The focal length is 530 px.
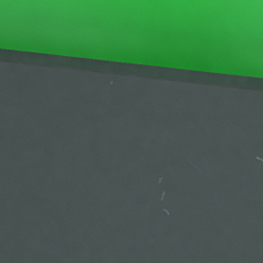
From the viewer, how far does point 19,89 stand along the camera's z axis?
0.744ft

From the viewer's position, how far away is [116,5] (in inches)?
10.19

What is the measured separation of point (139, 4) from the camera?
0.843 feet

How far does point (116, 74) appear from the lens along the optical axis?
220 mm

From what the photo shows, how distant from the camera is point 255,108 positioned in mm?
215
